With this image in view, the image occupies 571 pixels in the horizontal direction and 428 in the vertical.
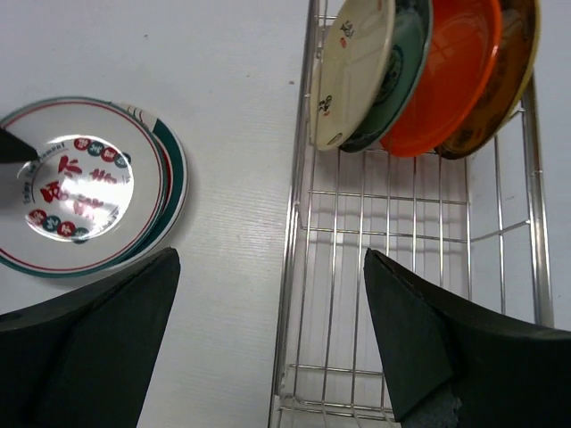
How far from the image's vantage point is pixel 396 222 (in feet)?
1.225

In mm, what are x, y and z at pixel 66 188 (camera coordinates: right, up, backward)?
(-250, 35, -394)

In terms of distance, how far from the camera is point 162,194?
0.383m

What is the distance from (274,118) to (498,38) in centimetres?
24.1

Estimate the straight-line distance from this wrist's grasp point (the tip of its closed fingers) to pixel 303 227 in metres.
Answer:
0.231

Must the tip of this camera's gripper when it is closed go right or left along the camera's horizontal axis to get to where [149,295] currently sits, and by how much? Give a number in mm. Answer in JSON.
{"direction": "left", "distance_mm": 40}

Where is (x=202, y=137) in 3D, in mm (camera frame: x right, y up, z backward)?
(-101, 98, -419)

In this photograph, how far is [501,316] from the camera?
81 millimetres

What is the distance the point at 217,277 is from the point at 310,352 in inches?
4.94

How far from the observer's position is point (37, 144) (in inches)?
15.51

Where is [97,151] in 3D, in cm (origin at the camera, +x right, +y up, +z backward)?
(-21.9, 7.9, -40.3)

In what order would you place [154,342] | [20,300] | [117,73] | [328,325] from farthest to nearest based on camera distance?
1. [117,73]
2. [20,300]
3. [328,325]
4. [154,342]

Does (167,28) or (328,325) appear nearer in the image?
(328,325)

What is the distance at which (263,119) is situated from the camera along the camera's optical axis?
1.382ft

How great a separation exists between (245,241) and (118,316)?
291 mm

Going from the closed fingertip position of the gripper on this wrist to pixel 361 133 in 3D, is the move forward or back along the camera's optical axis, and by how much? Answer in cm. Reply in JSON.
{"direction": "forward", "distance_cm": 15.5}

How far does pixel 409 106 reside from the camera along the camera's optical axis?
33.4cm

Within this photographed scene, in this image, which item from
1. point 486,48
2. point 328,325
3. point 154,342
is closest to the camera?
point 154,342

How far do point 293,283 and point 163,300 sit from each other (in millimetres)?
246

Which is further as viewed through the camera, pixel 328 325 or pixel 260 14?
pixel 260 14

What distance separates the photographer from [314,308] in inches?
14.15

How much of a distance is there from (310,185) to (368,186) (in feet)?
0.211

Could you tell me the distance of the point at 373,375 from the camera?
0.339m

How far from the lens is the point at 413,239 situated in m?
0.365

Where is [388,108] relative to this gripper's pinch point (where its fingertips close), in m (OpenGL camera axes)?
(0.088, 0.105, -0.128)

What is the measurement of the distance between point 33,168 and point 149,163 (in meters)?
0.131

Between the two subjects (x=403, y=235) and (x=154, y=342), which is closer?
(x=154, y=342)
